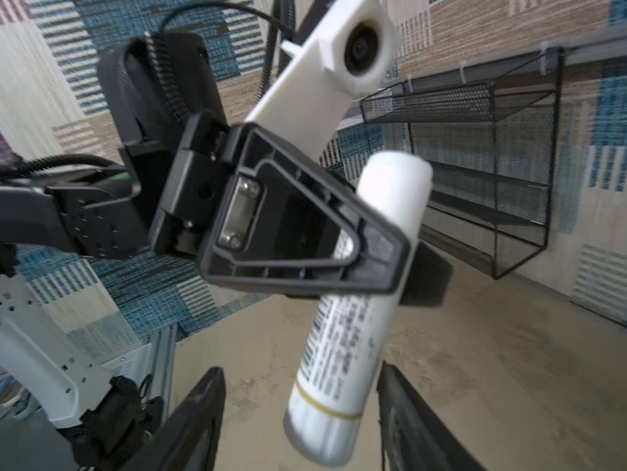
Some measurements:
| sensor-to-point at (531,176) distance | 49 centimeters |
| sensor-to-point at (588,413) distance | 35 centimeters |
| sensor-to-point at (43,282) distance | 56 centimeters |
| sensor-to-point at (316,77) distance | 13 centimeters |
